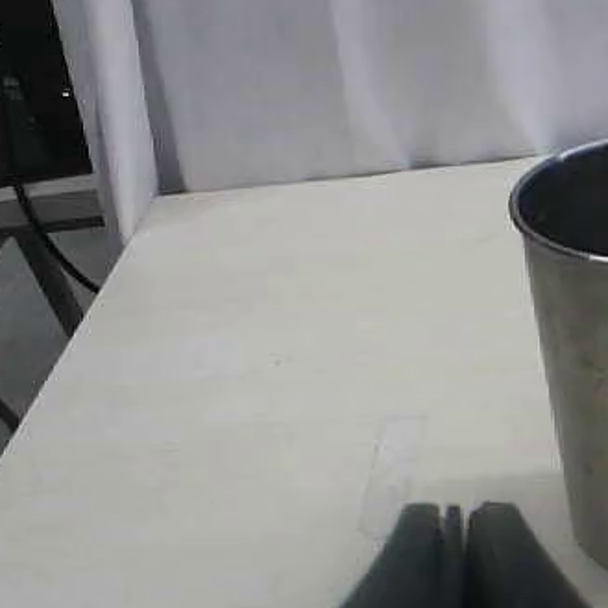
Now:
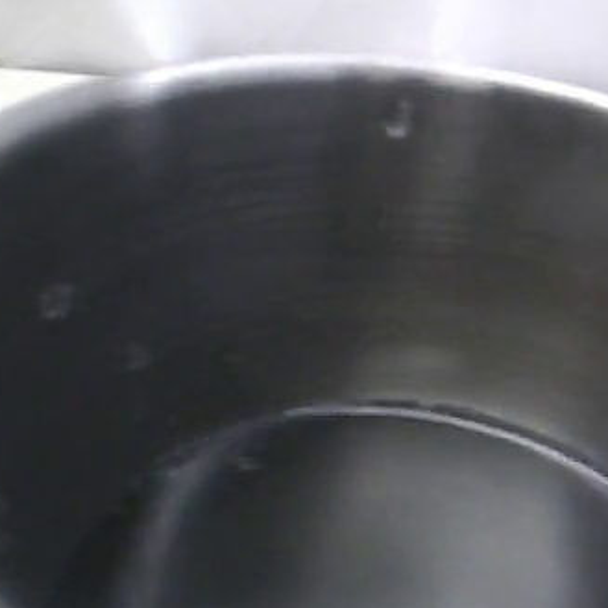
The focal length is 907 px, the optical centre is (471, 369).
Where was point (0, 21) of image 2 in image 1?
[447, 142]
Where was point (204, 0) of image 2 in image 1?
[559, 106]
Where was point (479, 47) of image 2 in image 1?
out of view
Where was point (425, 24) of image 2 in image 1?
out of view
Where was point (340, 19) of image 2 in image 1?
out of view
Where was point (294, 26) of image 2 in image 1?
out of view
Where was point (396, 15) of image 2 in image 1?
out of view
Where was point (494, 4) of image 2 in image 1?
out of view
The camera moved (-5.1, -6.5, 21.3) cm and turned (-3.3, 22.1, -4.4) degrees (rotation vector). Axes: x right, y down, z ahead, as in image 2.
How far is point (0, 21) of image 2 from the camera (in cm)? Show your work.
In image 1: (447, 142)
Lens distortion: too large to triangulate
Depth by eye ~ 39.8 cm
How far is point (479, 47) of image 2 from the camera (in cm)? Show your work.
In image 1: out of view, so can't triangulate
Depth by eye ~ 47.0 cm
